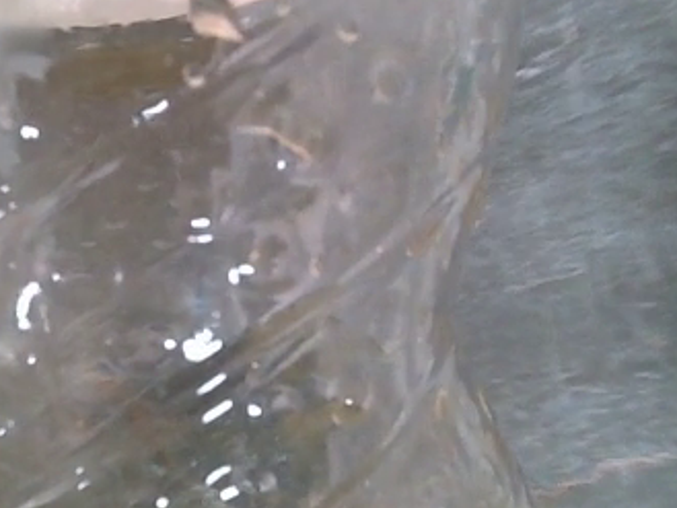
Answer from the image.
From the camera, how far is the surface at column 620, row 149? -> About 6in.
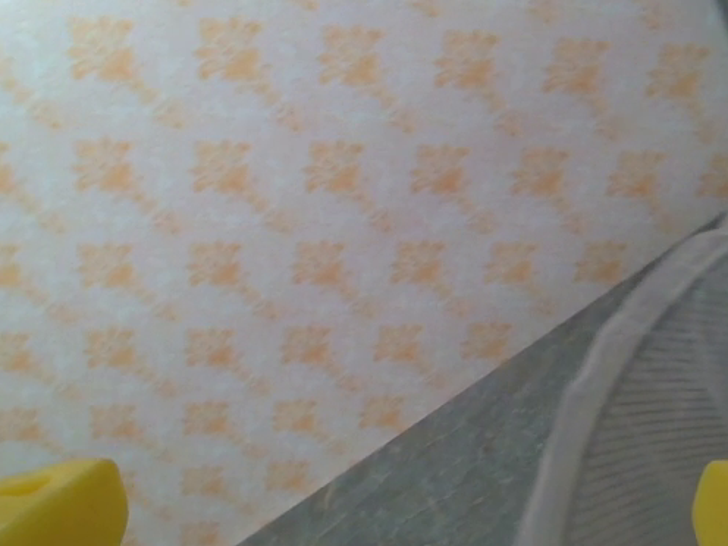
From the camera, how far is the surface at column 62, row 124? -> About 18in.
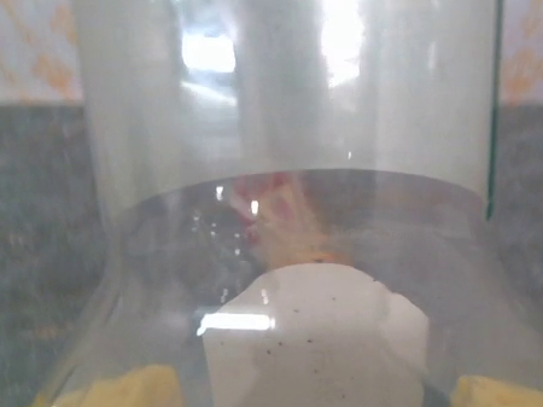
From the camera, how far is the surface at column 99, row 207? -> About 21in.
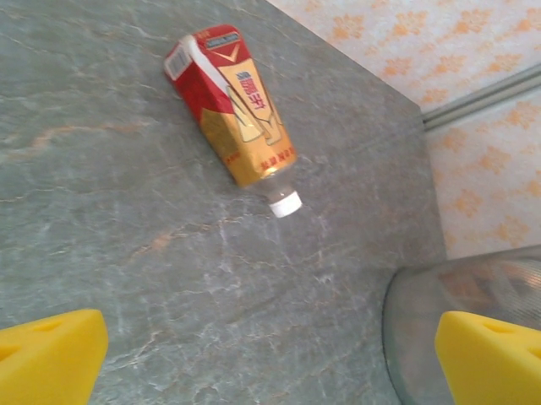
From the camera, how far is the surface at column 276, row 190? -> About 12in.
